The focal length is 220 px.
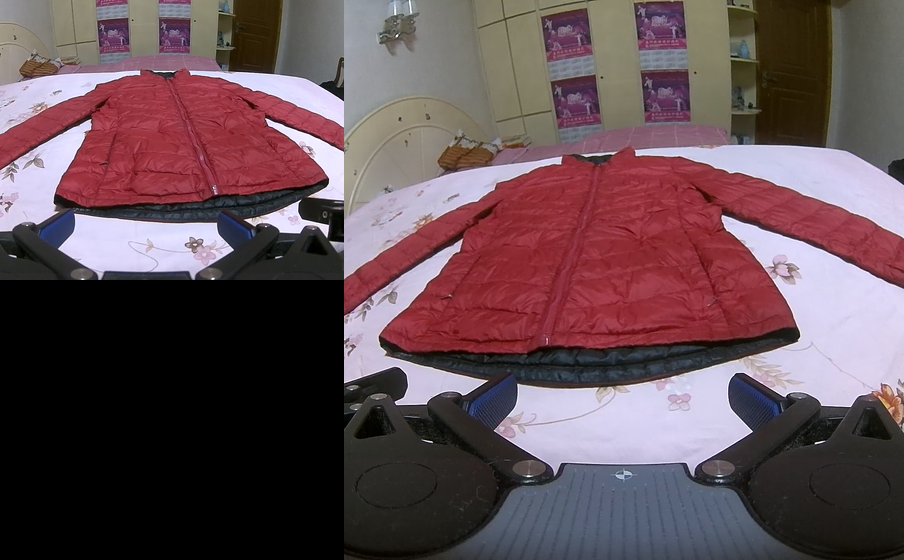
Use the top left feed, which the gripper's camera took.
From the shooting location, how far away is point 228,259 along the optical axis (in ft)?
0.232

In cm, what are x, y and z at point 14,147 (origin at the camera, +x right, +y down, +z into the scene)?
(-34.8, 0.9, 40.7)

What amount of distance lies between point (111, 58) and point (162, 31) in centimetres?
76.9

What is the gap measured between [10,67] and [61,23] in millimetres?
1198

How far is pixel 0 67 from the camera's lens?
145.5 centimetres

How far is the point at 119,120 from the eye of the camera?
52.4cm

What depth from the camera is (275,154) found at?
0.423 m

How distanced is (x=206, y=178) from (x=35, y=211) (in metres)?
0.277

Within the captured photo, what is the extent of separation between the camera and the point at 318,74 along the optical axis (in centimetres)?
245.9

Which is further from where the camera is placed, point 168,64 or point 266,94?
point 168,64

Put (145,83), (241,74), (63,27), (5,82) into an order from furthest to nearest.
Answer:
1. (63,27)
2. (5,82)
3. (241,74)
4. (145,83)

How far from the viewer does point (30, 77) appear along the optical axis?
1.836 metres

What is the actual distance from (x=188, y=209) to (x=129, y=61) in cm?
208.3

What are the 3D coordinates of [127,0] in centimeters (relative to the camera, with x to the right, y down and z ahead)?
(-50.6, -177.4, 236.5)

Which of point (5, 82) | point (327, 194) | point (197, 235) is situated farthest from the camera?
point (5, 82)

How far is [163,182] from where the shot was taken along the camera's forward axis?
13.09 inches

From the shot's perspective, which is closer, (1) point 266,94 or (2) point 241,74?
(1) point 266,94

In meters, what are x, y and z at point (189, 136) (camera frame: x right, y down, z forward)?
(0.037, -0.008, 0.470)

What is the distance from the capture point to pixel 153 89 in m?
0.670

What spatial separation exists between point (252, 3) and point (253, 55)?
2.939 ft

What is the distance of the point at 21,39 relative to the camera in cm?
171.2

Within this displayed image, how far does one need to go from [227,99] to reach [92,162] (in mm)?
437
